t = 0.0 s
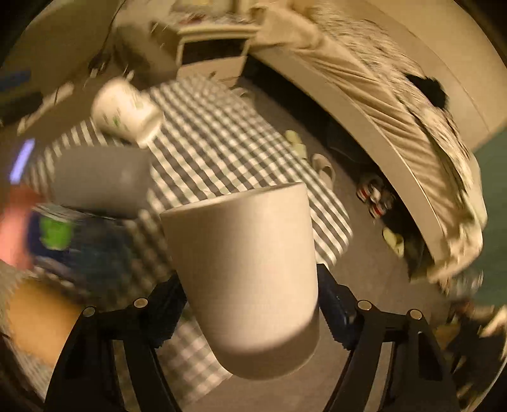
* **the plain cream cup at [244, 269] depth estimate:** 6.7 cm.
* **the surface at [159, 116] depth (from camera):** 20.8 cm.
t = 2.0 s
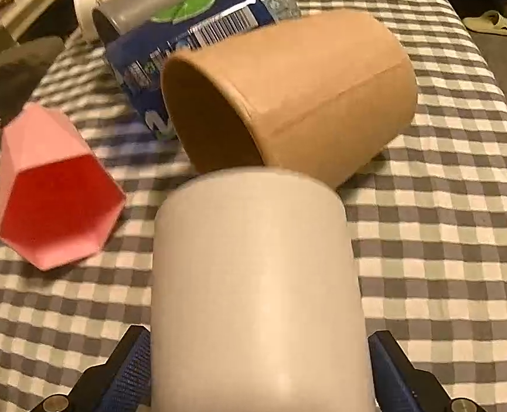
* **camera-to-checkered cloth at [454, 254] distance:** 14.9 cm.
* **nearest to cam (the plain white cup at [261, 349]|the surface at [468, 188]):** The plain white cup at [261, 349].
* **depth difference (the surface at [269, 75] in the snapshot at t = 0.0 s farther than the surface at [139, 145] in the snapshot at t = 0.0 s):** 104.4 cm.
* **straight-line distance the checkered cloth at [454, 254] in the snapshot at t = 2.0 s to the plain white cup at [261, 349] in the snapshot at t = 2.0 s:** 11.5 cm.
